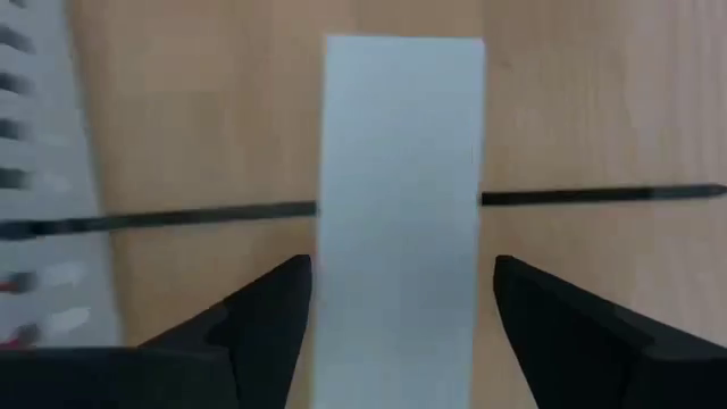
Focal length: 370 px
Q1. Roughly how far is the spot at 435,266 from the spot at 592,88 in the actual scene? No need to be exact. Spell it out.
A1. nine centimetres

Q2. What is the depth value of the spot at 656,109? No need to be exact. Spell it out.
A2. thirteen centimetres

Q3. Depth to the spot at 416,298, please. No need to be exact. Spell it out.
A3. thirteen centimetres

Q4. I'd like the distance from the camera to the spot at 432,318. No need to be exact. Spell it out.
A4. thirteen centimetres

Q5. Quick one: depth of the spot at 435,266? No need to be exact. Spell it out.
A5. thirteen centimetres

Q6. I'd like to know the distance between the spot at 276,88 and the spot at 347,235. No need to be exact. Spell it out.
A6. six centimetres

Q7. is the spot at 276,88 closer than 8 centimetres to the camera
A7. no

